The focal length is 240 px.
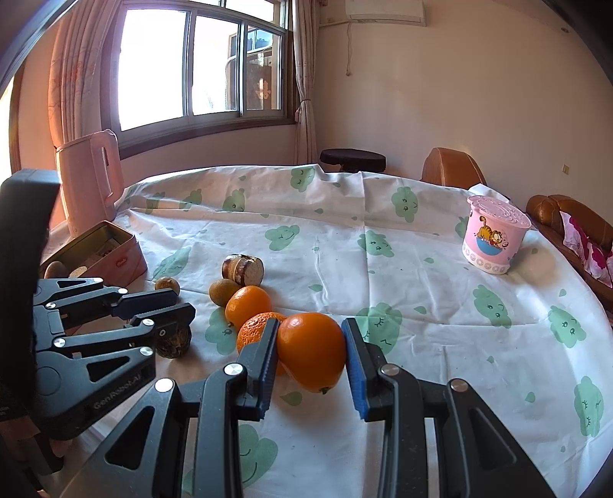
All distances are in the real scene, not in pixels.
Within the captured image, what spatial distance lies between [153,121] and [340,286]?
1.488 m

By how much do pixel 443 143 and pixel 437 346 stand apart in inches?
91.92

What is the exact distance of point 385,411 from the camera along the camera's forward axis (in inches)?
2.46

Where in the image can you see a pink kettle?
(88,180)

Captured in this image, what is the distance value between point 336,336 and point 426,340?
11.9 cm

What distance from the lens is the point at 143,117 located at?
0.901m

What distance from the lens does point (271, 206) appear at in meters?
0.367

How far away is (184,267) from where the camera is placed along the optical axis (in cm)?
25.0

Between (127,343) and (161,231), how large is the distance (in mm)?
278

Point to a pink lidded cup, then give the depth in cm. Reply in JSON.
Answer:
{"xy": [494, 239], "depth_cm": 22.9}

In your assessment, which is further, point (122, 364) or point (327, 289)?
point (327, 289)

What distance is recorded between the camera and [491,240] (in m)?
0.232

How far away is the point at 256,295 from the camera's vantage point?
0.585ft

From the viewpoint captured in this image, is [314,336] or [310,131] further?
[310,131]

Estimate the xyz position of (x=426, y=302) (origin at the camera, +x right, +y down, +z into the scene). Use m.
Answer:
(0.116, 0.038, 0.211)

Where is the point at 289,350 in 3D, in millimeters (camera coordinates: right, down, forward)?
(-9, 38, 98)

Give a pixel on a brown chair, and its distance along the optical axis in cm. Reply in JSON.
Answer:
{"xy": [452, 166], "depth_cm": 101.0}

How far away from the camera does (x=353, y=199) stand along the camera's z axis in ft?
1.146

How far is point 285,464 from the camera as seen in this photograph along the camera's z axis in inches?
3.91

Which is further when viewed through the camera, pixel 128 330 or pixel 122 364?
pixel 128 330

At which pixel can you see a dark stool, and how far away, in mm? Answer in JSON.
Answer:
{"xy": [352, 159], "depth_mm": 1789}
